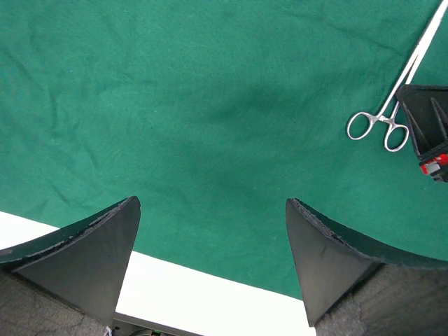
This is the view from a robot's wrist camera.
**Question:** How much approach distance remains between the fingertips and the dark green cloth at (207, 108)? Use a full sentence.
**Answer:** The forward distance from the fingertips along the approach axis to the dark green cloth is 5.4 inches.

**Question:** How far forward along the approach axis does the instrument sit relative to the gripper's fingertips? Use a full sentence.
**Answer:** Along the tool axis, the instrument sits beyond the tool tip by 6.4 inches.

**Question:** Tell me the sideways distance I'd have to cover to line up with the instrument. Use a full sentence.
**Answer:** To line the gripper up with the instrument, it needs to move 7.2 inches right.

**Question:** Operator question: is the dark green cloth on the right of the gripper?
**Answer:** no

